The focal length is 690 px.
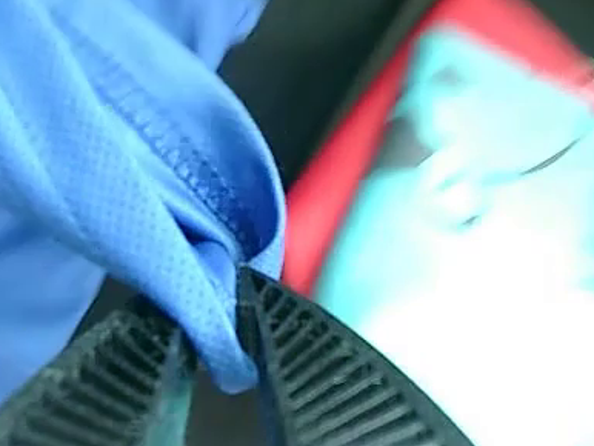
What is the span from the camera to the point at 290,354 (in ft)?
0.36

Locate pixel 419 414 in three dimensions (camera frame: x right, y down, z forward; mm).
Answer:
(16, 25, 95)

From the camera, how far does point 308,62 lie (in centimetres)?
26.7

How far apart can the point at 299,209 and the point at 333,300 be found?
0.03 metres

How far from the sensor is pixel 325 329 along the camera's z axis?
0.376ft

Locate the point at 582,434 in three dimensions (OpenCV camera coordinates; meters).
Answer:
(0.095, 0.071, 0.242)

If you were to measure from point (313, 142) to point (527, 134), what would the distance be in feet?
0.27

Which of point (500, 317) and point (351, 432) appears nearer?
point (351, 432)

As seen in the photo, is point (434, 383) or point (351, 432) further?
point (434, 383)

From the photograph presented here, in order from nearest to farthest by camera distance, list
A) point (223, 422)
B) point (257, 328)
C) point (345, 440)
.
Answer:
point (345, 440) < point (257, 328) < point (223, 422)

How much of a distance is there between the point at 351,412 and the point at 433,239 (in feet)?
0.43

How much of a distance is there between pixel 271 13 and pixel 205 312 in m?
0.17

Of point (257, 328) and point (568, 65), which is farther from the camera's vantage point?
point (568, 65)

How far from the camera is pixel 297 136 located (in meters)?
0.27

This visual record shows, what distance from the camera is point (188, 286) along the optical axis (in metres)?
0.12

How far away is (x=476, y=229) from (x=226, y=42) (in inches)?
4.46

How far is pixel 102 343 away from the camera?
0.353ft

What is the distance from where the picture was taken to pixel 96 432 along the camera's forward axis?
3.60 inches

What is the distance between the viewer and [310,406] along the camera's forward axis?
0.317 ft

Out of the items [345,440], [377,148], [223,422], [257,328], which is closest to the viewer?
[345,440]

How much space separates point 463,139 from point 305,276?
0.07 meters

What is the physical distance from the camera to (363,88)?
0.871ft

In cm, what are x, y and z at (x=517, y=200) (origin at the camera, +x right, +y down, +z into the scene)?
(7.1, -0.7, 22.8)
